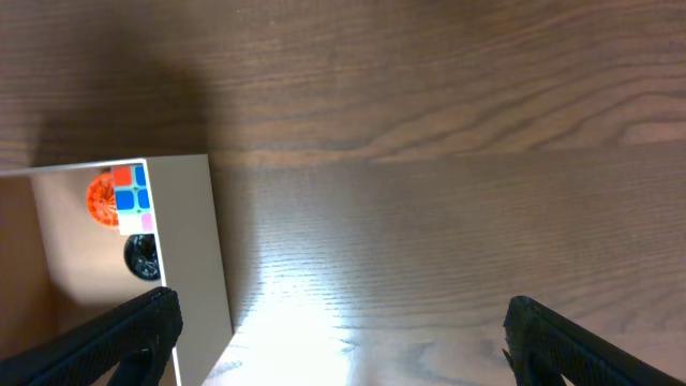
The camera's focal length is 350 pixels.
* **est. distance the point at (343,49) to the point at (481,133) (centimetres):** 14.6
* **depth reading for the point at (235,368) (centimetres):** 35.5
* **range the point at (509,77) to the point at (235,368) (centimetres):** 38.6
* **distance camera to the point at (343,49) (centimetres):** 31.3
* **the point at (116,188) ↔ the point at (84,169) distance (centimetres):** 9.5
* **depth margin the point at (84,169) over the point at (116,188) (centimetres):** 6.0
